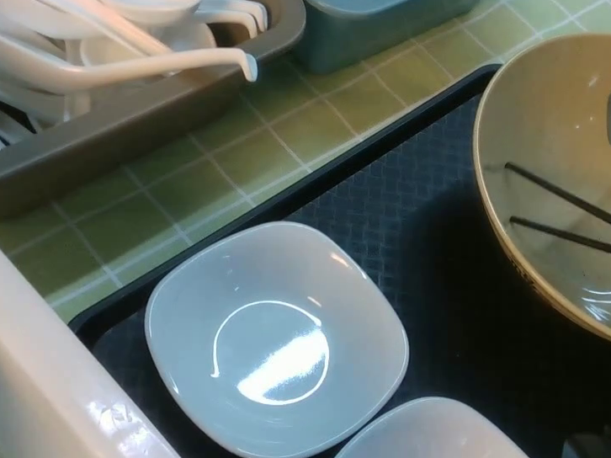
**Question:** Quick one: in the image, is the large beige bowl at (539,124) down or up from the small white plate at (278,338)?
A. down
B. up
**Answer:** B

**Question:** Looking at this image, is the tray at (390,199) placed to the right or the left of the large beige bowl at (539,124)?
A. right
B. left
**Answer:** B

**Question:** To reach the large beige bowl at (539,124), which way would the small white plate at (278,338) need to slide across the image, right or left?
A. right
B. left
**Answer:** A

